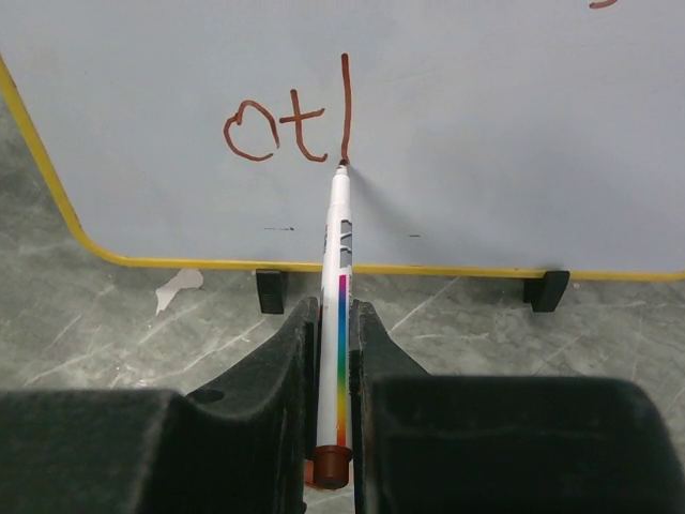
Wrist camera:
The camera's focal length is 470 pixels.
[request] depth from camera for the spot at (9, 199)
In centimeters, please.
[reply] 28.1cm
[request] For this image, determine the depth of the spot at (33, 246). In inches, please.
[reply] 11.0in
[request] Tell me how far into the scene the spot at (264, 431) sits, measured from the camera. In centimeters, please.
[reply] 6.2cm
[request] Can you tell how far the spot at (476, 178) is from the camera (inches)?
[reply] 8.5in
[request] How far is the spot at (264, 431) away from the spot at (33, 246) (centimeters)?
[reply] 27.9cm
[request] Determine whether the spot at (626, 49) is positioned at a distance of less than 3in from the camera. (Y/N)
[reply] N
